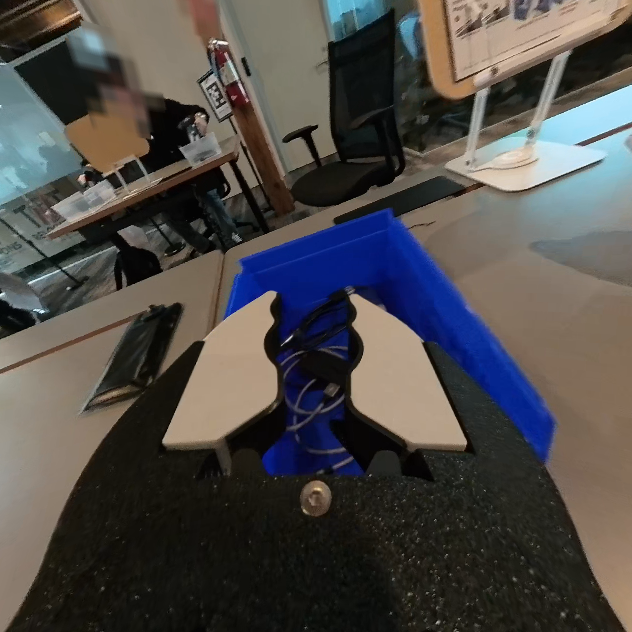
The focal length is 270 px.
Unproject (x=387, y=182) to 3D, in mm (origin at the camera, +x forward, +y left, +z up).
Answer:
(1436, -386, 725)

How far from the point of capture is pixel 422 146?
2595 millimetres

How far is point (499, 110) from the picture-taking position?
2.667 meters

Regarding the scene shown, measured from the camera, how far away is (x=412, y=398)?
72 millimetres

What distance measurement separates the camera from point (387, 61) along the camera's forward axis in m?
1.242

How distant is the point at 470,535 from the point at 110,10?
13.876ft

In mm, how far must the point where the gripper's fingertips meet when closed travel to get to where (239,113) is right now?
2498

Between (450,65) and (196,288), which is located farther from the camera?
(196,288)

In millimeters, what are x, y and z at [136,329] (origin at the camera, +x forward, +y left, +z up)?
(482, 327, -24)

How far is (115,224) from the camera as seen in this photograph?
1649 mm

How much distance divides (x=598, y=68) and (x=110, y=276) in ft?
17.590

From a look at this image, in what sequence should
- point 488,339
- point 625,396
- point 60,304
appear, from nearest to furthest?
point 488,339 → point 625,396 → point 60,304

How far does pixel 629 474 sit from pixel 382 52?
1717 millimetres

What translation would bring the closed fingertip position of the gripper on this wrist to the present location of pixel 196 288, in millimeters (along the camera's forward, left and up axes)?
(408, 248, 46)

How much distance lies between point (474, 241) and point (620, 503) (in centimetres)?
32.4

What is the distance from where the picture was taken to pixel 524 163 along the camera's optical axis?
1.605 ft

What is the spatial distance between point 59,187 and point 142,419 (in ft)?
16.106

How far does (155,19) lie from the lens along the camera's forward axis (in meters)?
2.544

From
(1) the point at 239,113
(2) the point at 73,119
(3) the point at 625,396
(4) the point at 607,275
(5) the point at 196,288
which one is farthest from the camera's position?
(1) the point at 239,113

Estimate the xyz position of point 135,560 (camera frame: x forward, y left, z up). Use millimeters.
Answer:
(41, 28, -38)

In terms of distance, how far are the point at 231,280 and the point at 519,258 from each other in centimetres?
48.6

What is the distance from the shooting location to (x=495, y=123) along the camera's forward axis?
2.557 meters

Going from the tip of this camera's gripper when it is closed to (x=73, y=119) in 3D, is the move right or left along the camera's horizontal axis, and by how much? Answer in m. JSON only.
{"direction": "left", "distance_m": 1.219}

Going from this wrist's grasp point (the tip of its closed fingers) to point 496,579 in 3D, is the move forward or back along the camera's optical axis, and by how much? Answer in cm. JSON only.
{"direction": "back", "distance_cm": 10.3}

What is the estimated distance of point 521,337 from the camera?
10.65 inches

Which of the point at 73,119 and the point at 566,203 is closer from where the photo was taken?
the point at 566,203

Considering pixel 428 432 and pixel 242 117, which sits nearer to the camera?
pixel 428 432
